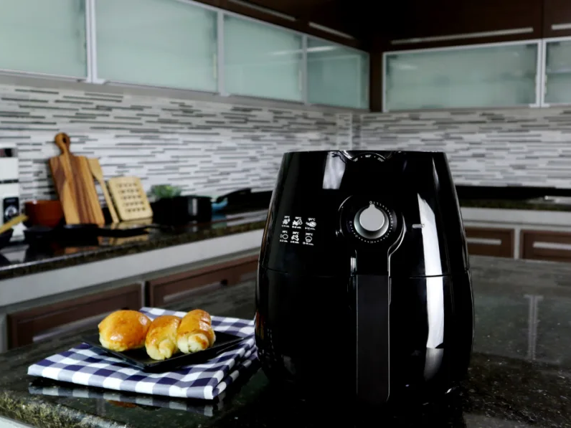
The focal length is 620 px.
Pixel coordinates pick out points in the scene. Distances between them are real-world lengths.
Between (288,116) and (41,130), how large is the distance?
192 centimetres

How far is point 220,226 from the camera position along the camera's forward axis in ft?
8.73

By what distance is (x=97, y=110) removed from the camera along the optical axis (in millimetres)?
2814

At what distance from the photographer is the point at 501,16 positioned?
3.83 meters

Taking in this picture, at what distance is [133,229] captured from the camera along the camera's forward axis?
2.40 m

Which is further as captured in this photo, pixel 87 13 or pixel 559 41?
pixel 559 41

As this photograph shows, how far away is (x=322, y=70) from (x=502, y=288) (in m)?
2.73

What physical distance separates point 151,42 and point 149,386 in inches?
85.6

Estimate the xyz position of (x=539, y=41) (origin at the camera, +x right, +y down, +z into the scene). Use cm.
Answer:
(150, -102, 373)

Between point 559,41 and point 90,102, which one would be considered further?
point 559,41

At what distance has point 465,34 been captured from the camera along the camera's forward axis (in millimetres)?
3959

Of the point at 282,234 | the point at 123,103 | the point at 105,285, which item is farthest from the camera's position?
the point at 123,103

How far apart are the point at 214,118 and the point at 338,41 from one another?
3.22 feet

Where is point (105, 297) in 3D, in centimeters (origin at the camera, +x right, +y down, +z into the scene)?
(-61, 28, 206)

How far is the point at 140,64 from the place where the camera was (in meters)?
2.53

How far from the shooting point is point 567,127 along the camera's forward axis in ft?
13.2

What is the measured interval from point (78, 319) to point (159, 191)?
3.79 feet

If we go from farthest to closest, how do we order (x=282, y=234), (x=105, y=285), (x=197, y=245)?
(x=197, y=245) > (x=105, y=285) > (x=282, y=234)

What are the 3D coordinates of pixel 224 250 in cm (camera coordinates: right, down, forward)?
(-26, 16, 266)

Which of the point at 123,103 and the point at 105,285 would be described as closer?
the point at 105,285

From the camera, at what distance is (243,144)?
3802 millimetres

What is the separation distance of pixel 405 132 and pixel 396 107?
0.37 m

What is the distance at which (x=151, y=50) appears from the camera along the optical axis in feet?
8.51
